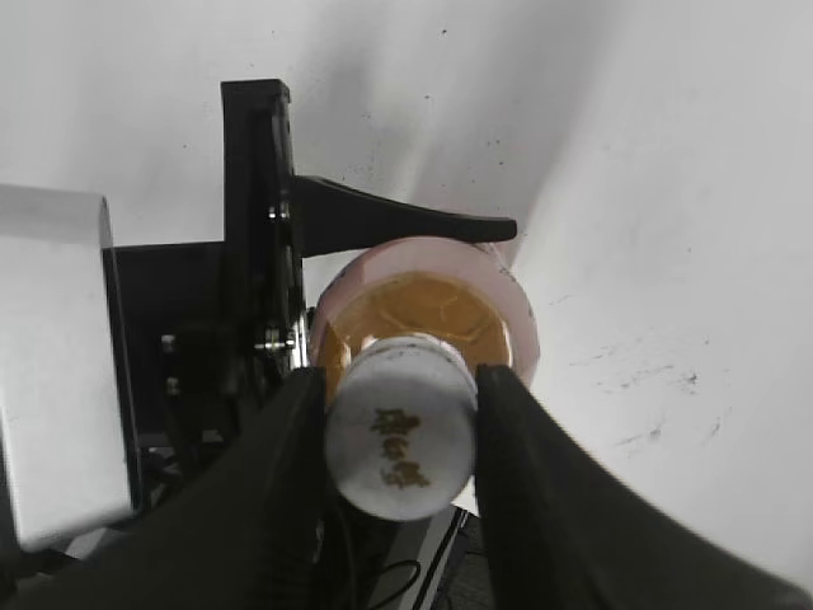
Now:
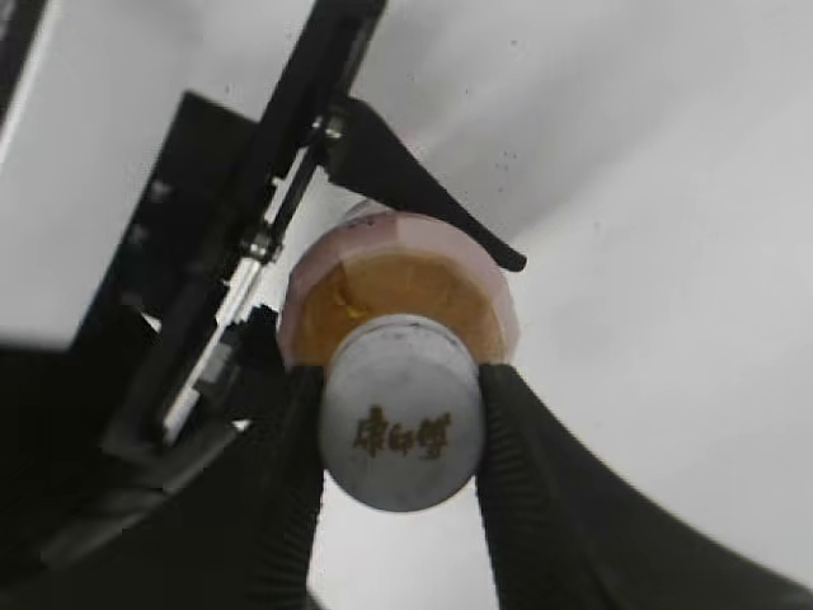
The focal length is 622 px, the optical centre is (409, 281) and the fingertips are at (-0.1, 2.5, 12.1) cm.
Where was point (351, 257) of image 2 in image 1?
[333, 314]
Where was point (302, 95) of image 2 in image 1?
[249, 198]
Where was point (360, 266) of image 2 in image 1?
[341, 318]
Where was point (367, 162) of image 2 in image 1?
[327, 223]
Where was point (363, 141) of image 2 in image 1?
[313, 210]
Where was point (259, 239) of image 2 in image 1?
[270, 336]
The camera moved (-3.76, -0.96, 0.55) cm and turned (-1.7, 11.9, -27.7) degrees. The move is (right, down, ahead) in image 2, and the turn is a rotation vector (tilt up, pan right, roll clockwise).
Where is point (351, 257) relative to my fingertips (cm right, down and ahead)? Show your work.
Match in image 1: (333, 314)
Lens distortion: small
Corrected for the turn = (333, 314) rotated by (1.7, -11.9, 27.7) degrees = (199, 225)
Shift in x = 199 - 351 = -152 px
Pixels from centre = 199 - 409 = -210 px
Depth = (focal length · move right - pixels from centre · move ahead) / shift = (622 · (-3.76) - (-210) · 0.55) / (-152) = (-2338.72 - (-115.5)) / (-152) = -2223.22 / (-152) = 14.6 cm
Right of the camera = (x - centre x) · depth / focal length = (351 - 409) · 14.6 / 622 = -1.4 cm
Down from the camera = (y - centre y) · depth / focal length = (257 - 281) · 14.6 / 622 = -0.6 cm
From the fingertips = (right, down, depth) - fingertips = (-1.4, -0.6, 14.6) - (-0.1, 2.5, 12.1) = (-1.3, -3.1, 2.5) cm
Would closing now pinch that exact spot? no
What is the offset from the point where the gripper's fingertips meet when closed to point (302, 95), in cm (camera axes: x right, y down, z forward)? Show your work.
Match in image 1: (249, 198)
Lens distortion: small
Corrected for the turn = (249, 198) rotated by (1.7, -11.9, 27.7) degrees = (173, 71)
Shift in x = 173 - 302 = -129 px
Pixels from centre = 173 - 409 = -236 px
Depth = (focal length · move right - pixels from centre · move ahead) / shift = (622 · (-3.76) - (-236) · 0.55) / (-129) = (-2338.72 - (-129.8)) / (-129) = -2208.92 / (-129) = 17.1 cm
Right of the camera = (x - centre x) · depth / focal length = (302 - 409) · 17.1 / 622 = -2.9 cm
Down from the camera = (y - centre y) · depth / focal length = (95 - 281) · 17.1 / 622 = -5.1 cm
From the fingertips = (right, down, depth) - fingertips = (-2.9, -5.1, 17.1) - (-0.1, 2.5, 12.1) = (-2.8, -7.6, 5.0) cm
Would closing now pinch that exact spot? no
